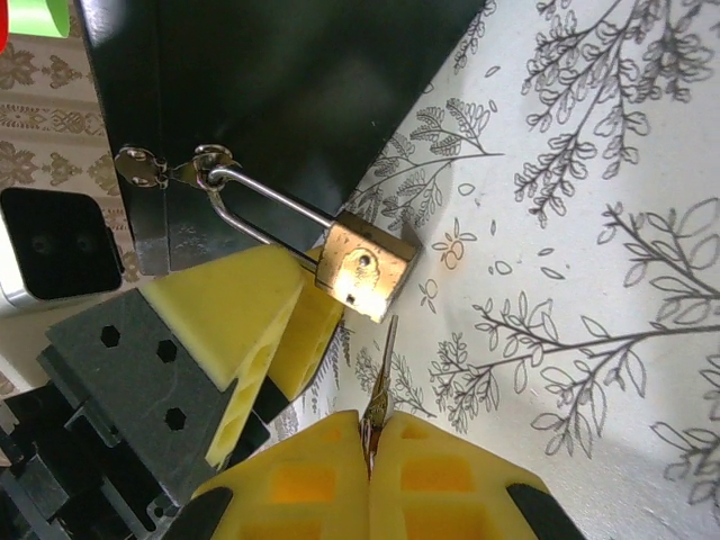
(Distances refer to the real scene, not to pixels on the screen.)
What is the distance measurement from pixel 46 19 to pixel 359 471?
438mm

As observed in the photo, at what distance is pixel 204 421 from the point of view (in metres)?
0.109

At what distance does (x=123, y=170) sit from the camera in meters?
0.126

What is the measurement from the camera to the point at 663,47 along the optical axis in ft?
0.212

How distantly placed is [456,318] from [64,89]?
0.746 meters

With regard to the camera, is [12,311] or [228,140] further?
[12,311]

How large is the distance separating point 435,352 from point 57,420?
0.115m

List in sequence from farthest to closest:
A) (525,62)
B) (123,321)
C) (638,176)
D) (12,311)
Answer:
(12,311)
(123,321)
(525,62)
(638,176)

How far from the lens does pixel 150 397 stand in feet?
0.367

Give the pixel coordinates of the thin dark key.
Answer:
(381,377)

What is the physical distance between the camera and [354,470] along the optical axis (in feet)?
0.223

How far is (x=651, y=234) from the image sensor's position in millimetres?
67

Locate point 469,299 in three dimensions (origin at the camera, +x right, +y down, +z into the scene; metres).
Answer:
(0.026, 0.007, 0.109)

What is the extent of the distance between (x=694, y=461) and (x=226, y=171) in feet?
0.417

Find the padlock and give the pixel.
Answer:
[362,270]

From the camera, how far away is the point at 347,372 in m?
0.189

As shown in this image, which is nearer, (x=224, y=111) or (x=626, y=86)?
(x=626, y=86)

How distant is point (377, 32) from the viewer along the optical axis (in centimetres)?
10.3

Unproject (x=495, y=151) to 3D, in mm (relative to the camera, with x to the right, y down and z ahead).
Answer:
(30, -27, 99)
